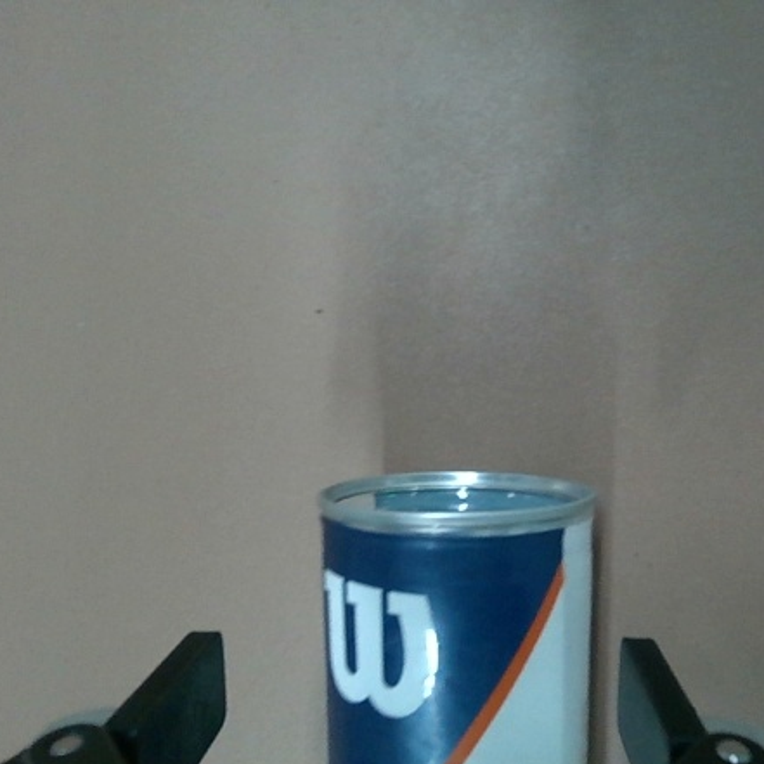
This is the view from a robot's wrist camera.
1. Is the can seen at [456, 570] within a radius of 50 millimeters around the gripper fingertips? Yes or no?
yes
